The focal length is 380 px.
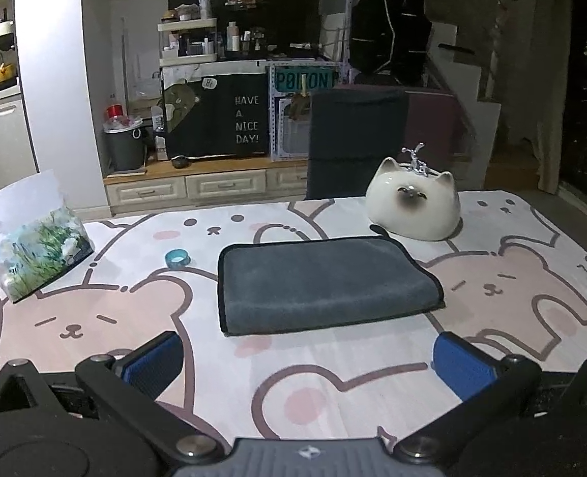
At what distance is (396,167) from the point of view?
648 millimetres

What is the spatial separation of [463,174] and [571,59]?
143.4 cm

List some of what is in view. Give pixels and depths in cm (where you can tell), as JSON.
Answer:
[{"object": "small blue tape ring", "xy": [177, 257]}, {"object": "white ceramic cat", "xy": [413, 203], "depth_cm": 61.8}, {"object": "bear-print cloth", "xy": [512, 292], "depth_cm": 52.4}, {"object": "dark chair", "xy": [354, 140], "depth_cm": 134.9}, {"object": "tissue pack", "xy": [37, 249], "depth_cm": 50.7}, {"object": "grey towel", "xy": [320, 282], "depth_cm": 53.2}]

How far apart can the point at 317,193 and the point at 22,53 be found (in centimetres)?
183.0

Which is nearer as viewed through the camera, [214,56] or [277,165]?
[214,56]

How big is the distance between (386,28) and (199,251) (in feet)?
6.003

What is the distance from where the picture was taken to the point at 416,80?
80.39 inches

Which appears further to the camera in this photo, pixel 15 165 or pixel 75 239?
pixel 15 165

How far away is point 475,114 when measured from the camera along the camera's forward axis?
226.6 centimetres

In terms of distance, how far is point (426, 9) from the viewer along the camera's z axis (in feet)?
6.130

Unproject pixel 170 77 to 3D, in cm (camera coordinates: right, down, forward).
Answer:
(-69.9, -91.3, 193.8)

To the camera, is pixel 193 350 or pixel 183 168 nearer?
pixel 193 350

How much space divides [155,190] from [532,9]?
10.439 ft

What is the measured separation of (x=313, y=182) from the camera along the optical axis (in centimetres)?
140.1

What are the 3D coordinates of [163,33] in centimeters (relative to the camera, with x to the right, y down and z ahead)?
(-75.2, -117.2, 186.3)

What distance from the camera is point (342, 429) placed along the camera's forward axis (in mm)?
349

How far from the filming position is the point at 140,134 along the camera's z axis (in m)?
2.112

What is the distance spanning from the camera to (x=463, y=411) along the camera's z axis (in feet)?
0.223
